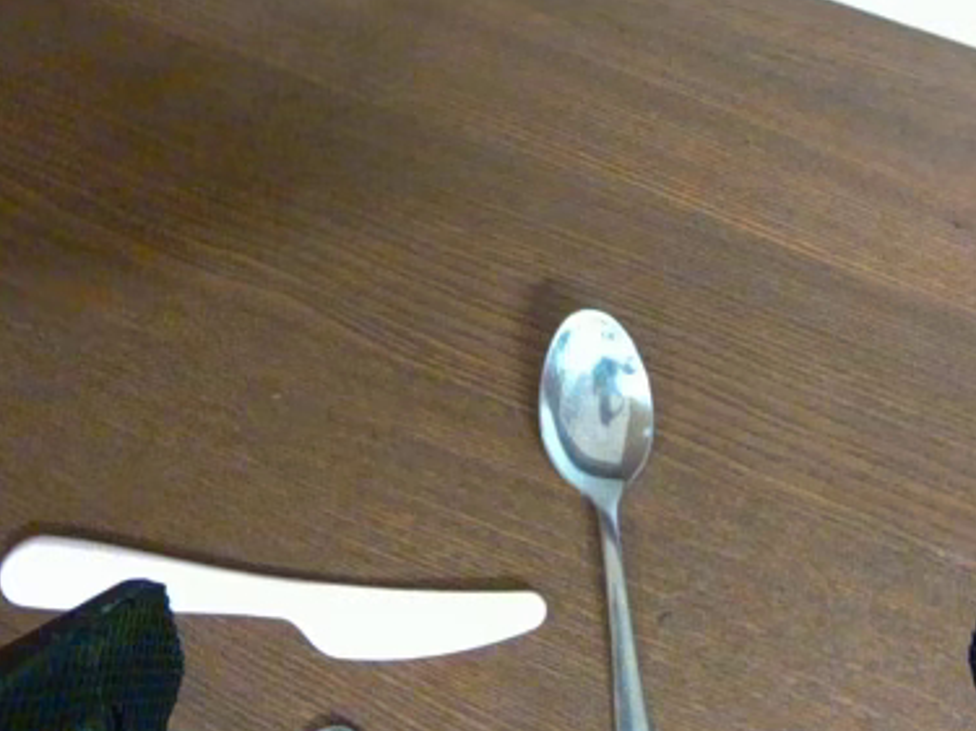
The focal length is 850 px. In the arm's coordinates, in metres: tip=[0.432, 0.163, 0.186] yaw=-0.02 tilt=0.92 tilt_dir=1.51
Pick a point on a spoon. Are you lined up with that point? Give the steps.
Spoon: at (594, 378)
Going straight down, the gripper lands at: (545, 704)
Gap right in the image ≈ 0.014 m
Gap up in the image ≈ 0.103 m
Image right, in the arm's axes = (cos(yaw), sin(yaw)) = (cos(-0.02), sin(-0.02)) = (1.000, -0.020)
Image up, in the arm's axes = (-sin(yaw), cos(yaw)) = (0.020, 1.000)
Move = gap right × image right + gap up × image up = 0.014 × (1.000, -0.020) + 0.103 × (0.020, 1.000) = (0.016, 0.103) m
Goal = tip + move = (0.432, 0.163) + (0.016, 0.103) = (0.448, 0.266) m
Distance to move = √(0.016² + 0.103²) = 0.104 m
Lined up (within 0.02 m)? 0.104 ≥ 0.02, so no
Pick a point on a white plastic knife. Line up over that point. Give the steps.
White plastic knife: at (368, 623)
Going straight down, the gripper lands at: (545, 704)
Gap right in the image ≈ -0.058 m
Gap up in the image ≈ 0.023 m
Image right, in the arm's axes = (cos(yaw), sin(yaw)) = (cos(-0.02), sin(-0.02)) = (1.000, -0.020)
Image up, in the arm's axes = (-sin(yaw), cos(yaw)) = (0.020, 1.000)
Move = gap right × image right + gap up × image up = -0.058 × (1.000, -0.020) + 0.023 × (0.020, 1.000) = (-0.058, 0.024) m
Goal = tip + move = (0.432, 0.163) + (-0.058, 0.024) = (0.374, 0.187) m
Distance to move = √((-0.058)² + 0.024²) = 0.063 m
Already lined up (within 0.02 m)? 0.063 ≥ 0.02, so no
